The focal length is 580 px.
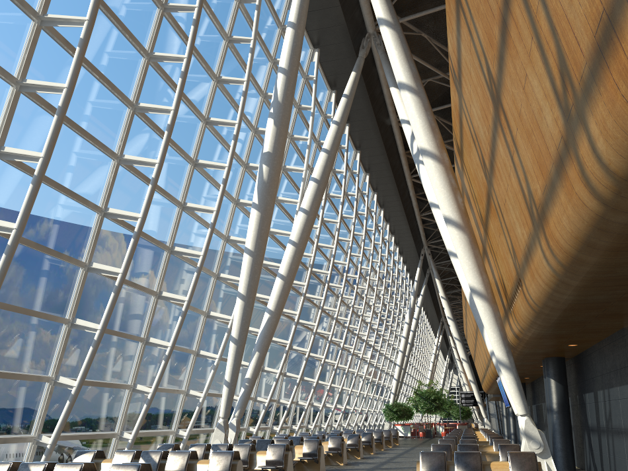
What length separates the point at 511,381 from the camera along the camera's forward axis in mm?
12946

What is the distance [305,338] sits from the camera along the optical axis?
25.7 metres

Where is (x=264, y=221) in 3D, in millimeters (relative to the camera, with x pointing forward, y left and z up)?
(14662, 1247, 334)

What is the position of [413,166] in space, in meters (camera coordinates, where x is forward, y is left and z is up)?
(36.88, -6.16, 4.20)

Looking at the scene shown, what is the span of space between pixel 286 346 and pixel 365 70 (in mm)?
11039

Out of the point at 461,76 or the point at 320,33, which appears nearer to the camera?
the point at 461,76

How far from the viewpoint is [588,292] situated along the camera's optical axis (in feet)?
26.0

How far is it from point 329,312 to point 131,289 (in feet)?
55.7

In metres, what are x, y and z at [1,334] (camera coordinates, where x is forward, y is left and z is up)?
(9.47, 5.17, -1.64)

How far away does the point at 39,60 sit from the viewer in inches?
381

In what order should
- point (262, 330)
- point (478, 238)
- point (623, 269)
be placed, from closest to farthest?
point (623, 269) < point (478, 238) < point (262, 330)

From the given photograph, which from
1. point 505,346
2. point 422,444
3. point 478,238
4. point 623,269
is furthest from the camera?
point 422,444

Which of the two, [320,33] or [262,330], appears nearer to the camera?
[262,330]

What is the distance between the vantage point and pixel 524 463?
28.2 ft

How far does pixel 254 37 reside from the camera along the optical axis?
49.4 ft

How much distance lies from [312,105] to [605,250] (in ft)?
50.3

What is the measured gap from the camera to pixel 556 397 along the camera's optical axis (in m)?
15.6

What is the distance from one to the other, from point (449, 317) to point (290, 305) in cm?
2443

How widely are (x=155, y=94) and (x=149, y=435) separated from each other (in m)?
8.11

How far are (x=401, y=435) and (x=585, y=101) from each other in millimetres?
42473

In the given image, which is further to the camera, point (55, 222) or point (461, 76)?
point (55, 222)

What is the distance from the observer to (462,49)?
352 inches

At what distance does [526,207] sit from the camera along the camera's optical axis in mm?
7772
